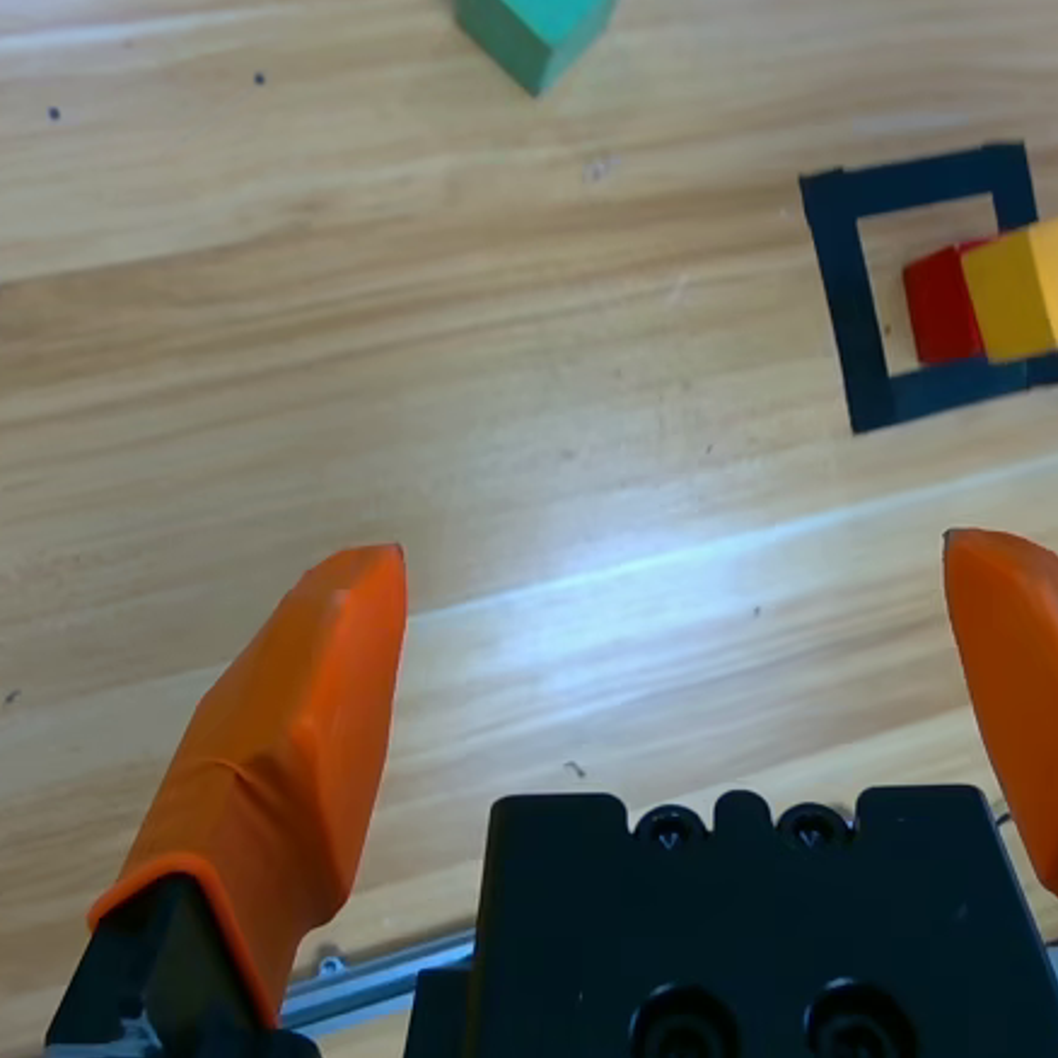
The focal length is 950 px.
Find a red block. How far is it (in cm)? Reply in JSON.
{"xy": [940, 305], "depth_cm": 35.8}
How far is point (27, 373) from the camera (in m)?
0.311
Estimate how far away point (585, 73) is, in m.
0.350
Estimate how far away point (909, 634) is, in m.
0.382
